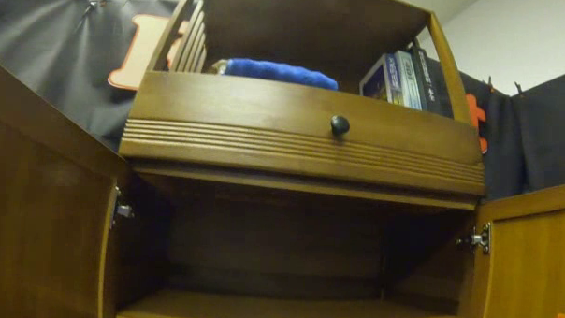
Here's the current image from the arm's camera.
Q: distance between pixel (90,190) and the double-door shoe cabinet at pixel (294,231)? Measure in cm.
46.7 centimetres or so.
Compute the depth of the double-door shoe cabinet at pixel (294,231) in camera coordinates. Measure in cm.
Somewhere near 63.6 centimetres.
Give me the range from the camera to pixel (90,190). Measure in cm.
About 25.0 centimetres from the camera.
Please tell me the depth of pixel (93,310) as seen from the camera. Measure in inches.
9.0 inches from the camera.
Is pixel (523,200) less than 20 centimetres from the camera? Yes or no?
No
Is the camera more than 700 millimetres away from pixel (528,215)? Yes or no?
No
